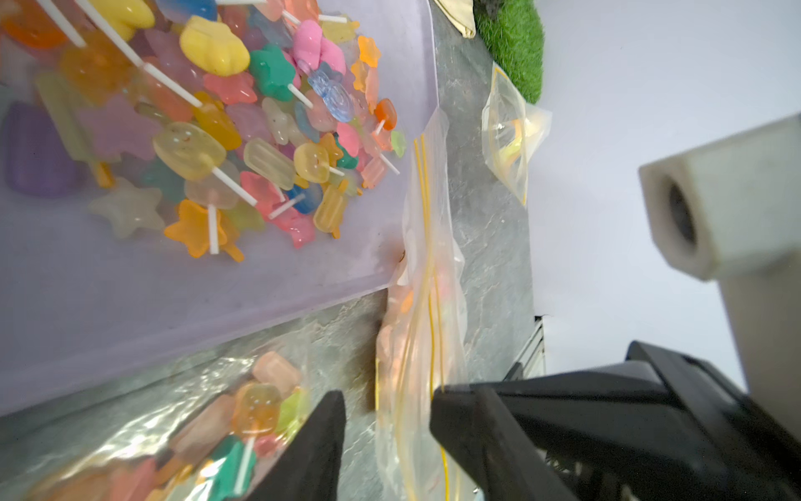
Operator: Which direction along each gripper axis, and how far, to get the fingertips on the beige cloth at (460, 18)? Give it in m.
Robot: right 0.072, up 0.168, forward 0.369
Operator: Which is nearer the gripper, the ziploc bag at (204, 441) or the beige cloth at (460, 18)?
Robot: ziploc bag
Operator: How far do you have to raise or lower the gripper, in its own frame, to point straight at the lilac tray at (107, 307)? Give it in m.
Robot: up 0.023
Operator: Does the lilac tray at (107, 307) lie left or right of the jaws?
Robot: left
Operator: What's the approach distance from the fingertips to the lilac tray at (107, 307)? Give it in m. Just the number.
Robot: 0.021
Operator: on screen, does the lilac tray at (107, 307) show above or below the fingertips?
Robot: above
